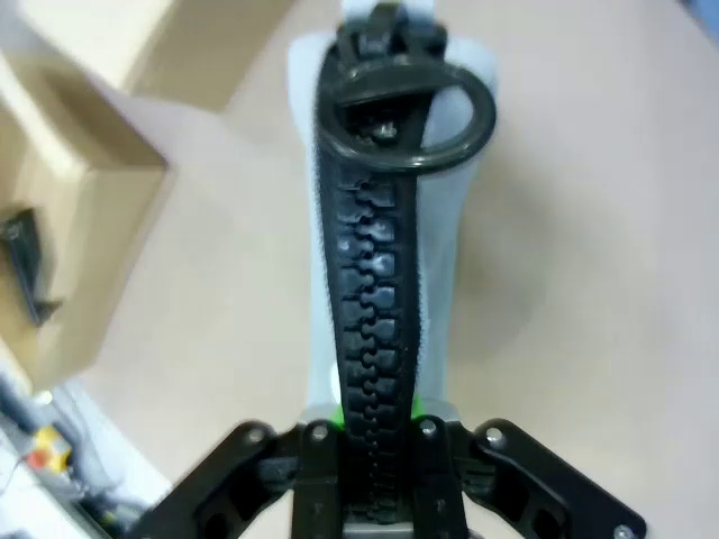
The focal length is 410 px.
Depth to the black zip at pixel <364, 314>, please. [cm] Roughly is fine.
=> 9 centimetres
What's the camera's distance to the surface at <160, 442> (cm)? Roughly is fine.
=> 35 centimetres
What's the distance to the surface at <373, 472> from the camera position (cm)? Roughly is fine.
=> 10 centimetres
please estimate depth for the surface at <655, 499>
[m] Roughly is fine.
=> 0.23 metres
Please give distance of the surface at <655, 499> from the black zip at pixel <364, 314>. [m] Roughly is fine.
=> 0.32 metres
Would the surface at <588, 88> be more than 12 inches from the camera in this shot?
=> No
